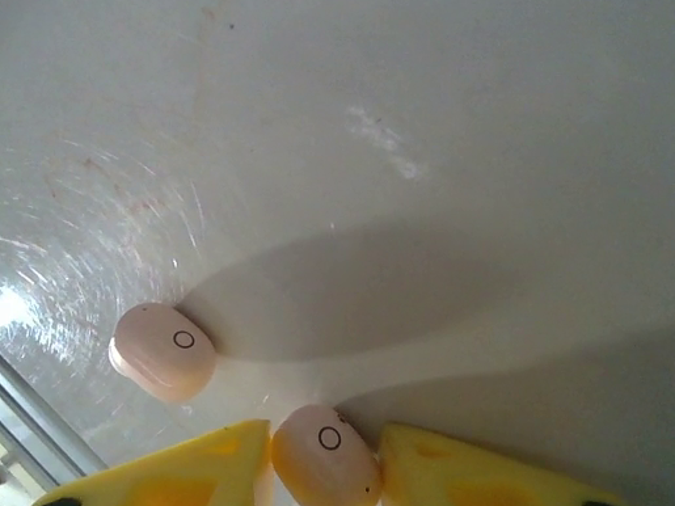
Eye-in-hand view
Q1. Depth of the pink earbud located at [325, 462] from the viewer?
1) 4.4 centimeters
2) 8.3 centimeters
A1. 2)

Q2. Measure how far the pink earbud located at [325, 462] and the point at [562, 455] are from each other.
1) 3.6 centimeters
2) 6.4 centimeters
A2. 1)

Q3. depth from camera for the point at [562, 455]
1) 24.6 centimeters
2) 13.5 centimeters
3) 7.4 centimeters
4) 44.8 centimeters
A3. 3)

